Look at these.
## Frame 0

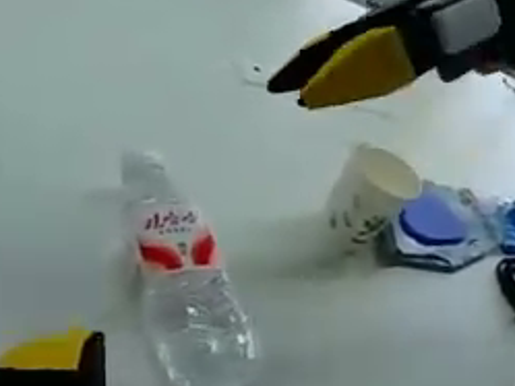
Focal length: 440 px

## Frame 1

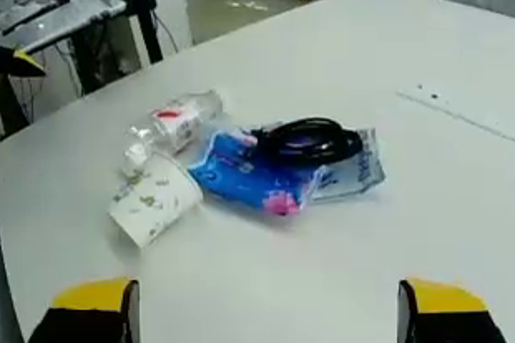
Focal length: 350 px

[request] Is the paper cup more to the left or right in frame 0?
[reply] Right.
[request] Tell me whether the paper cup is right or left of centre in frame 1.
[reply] Left.
